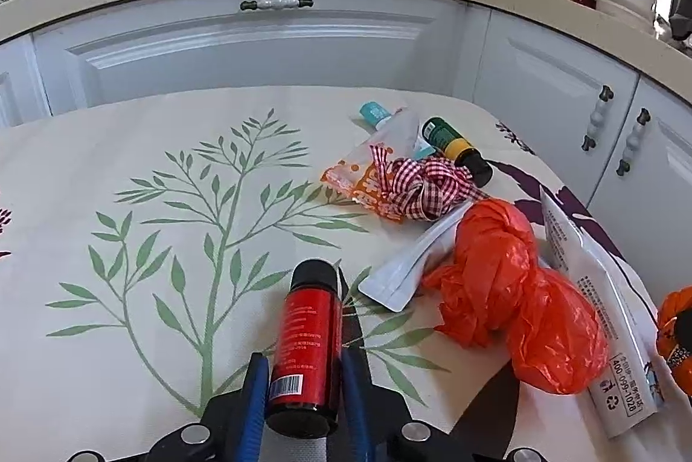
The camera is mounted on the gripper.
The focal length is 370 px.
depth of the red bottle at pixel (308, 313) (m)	0.13
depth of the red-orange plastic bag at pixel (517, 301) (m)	0.12
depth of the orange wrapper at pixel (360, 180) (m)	0.21
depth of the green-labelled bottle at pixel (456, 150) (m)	0.23
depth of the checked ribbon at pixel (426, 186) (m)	0.18
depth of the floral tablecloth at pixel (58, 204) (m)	0.21
